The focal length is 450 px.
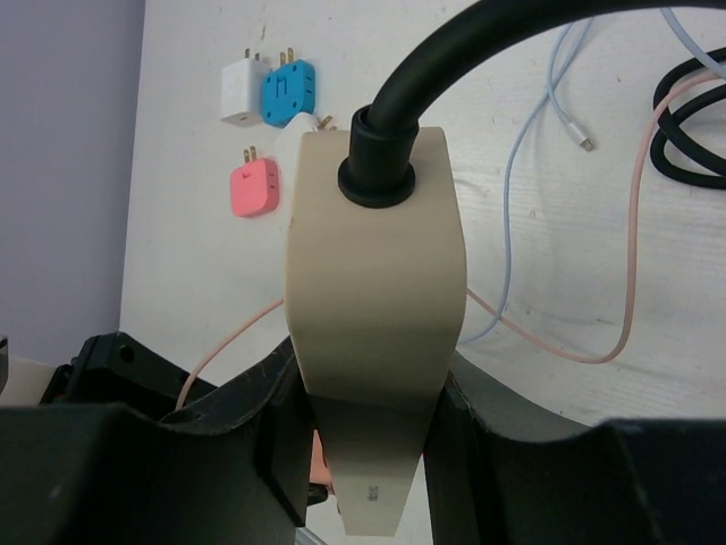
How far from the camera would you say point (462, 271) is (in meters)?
0.075

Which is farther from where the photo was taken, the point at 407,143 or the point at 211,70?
the point at 211,70

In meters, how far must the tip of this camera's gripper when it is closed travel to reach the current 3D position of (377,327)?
0.072

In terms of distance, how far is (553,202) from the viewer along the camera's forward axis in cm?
29.3

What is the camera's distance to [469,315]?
0.333 metres

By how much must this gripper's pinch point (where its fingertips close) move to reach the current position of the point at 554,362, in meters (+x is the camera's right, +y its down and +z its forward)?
(0.122, 0.037, 0.144)

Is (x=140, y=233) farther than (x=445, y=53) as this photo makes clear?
Yes

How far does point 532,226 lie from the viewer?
302 millimetres

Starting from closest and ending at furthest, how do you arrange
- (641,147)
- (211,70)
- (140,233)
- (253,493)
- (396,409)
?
1. (253,493)
2. (396,409)
3. (641,147)
4. (211,70)
5. (140,233)

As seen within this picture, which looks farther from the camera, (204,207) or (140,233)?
(140,233)

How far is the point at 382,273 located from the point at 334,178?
0.023m

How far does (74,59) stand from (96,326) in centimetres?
41.3

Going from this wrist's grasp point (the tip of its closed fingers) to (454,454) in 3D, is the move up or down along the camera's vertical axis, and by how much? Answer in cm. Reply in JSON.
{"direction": "down", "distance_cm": 1.7}

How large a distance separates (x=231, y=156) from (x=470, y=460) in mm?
513

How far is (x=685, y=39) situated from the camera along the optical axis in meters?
0.245

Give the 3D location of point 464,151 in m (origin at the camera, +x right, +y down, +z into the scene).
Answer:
(0.069, -0.096, 0.334)

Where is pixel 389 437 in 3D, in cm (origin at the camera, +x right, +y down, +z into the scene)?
(0.5, 4.1, 11.7)

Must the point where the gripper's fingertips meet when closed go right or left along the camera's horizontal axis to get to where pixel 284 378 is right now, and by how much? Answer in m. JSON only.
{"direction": "left", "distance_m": 0.018}

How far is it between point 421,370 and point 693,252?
9.19 inches

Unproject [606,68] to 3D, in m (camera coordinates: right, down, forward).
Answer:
(0.145, -0.130, 0.272)

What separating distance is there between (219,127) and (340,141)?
0.506 meters

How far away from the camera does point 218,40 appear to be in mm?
540

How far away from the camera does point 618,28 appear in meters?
0.268

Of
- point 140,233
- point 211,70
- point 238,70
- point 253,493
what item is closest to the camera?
point 253,493

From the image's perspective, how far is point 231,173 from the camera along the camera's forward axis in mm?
496

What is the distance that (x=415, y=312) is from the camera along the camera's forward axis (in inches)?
3.00

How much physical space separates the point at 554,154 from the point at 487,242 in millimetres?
73
